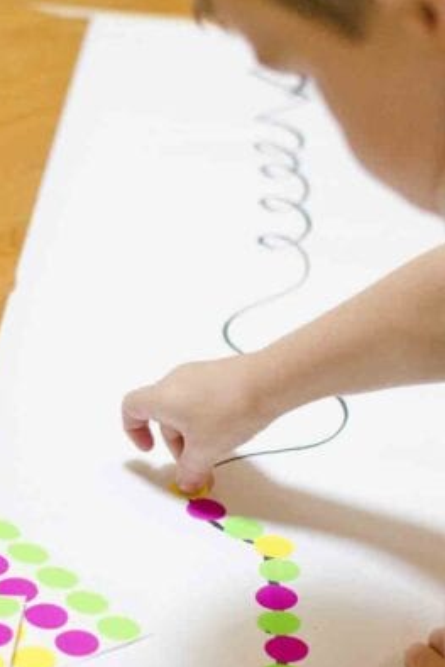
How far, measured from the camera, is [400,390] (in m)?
0.86

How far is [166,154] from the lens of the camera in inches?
44.8

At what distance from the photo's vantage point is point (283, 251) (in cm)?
101

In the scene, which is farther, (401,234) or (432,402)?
(401,234)

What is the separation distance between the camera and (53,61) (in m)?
1.28

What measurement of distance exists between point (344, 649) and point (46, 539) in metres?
0.16

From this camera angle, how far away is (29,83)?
48.6 inches

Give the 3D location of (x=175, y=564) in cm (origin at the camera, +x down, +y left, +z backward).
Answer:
(11, 2, -71)

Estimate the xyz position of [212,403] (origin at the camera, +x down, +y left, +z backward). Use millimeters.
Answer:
(37, 5, -752)

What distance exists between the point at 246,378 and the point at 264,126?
0.49 meters

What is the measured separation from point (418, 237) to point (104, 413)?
335 millimetres

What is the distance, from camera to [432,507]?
76 centimetres

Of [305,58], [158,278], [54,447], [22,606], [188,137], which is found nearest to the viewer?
[305,58]

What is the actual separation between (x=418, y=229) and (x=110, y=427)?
1.16ft

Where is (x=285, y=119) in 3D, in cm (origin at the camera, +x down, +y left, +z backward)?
(-18, -5, -121)

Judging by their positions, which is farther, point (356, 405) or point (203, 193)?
point (203, 193)

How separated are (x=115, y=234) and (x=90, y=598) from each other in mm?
384

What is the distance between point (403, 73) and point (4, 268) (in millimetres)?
478

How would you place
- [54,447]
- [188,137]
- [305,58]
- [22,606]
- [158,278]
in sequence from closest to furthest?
[305,58] < [22,606] < [54,447] < [158,278] < [188,137]

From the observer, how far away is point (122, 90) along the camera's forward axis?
1.24m

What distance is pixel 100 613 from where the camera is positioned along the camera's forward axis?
668 millimetres

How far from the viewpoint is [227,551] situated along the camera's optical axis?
72cm

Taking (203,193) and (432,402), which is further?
(203,193)
